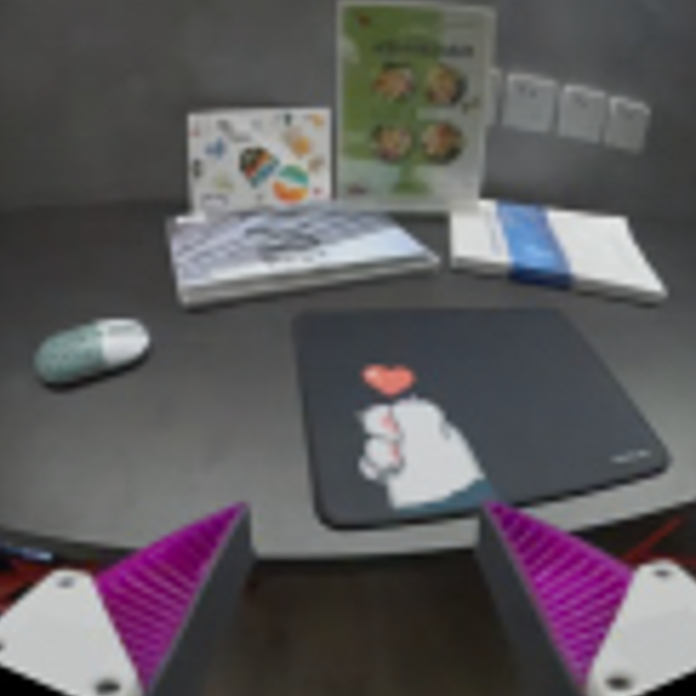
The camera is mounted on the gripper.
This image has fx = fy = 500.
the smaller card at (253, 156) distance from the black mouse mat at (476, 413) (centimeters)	49.9
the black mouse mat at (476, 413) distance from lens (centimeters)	39.1
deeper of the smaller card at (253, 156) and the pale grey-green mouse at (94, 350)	smaller card
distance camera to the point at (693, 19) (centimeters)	59.3
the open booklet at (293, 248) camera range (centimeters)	59.3
